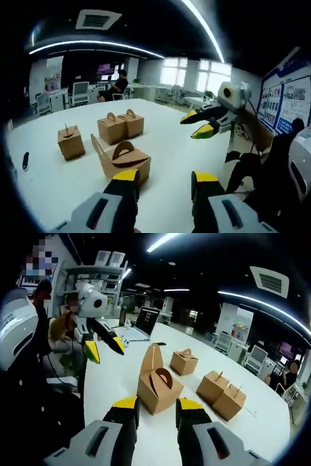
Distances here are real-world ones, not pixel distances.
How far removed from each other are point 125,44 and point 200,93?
12.845 feet

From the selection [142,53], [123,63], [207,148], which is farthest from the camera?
[123,63]

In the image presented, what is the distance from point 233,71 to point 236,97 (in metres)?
4.656

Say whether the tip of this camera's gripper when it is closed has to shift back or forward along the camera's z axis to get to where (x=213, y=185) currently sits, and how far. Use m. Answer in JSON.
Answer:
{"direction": "back", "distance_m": 0.060}

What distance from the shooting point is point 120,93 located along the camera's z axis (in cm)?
230.0

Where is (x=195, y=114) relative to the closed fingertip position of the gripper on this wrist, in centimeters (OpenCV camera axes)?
(8.3, -7.4, 11.9)

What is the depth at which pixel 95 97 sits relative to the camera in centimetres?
243.3

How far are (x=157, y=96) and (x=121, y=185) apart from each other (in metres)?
5.048

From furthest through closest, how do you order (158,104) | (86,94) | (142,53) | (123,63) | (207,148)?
(123,63), (142,53), (86,94), (158,104), (207,148)

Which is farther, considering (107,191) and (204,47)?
(204,47)

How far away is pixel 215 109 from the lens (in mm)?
244

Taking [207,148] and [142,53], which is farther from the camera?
[142,53]

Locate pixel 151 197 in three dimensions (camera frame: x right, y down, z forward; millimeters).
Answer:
(-29, 187, 214)

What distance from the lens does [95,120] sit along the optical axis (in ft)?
1.836

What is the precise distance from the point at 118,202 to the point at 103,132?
15.47 inches

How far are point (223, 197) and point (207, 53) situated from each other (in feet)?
15.302

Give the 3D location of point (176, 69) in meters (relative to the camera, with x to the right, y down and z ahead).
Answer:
(0.677, -2.786, 4.662)

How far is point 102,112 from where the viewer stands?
70.2 centimetres

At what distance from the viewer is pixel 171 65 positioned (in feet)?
15.496

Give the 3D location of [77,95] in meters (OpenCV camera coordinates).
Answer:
(-2.022, -0.685, 1.711)

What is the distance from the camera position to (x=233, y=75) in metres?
3.206

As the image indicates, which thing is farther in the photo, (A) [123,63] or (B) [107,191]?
(A) [123,63]

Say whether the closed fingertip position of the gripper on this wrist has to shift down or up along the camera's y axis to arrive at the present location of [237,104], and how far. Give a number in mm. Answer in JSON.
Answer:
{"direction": "up", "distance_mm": 97}

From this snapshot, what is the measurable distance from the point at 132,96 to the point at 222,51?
13.893 feet

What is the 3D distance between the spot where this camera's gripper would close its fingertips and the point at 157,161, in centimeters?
23.5

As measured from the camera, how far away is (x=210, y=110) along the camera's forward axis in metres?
0.245

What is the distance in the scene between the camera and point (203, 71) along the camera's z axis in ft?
13.162
